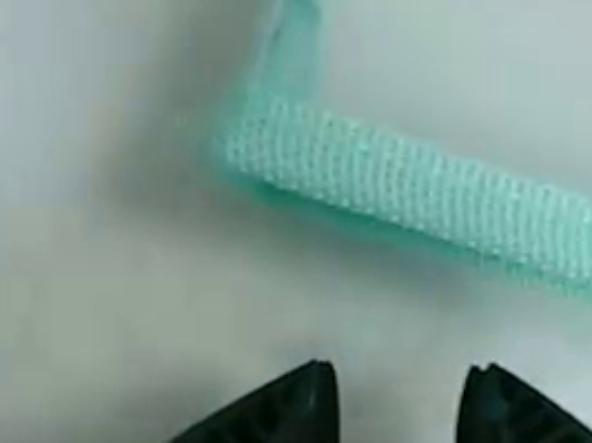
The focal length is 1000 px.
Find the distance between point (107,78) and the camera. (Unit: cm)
16.6

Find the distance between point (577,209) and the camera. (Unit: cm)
14.7

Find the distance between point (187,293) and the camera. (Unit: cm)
16.1

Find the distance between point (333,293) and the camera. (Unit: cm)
16.1

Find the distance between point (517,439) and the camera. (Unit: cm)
11.5

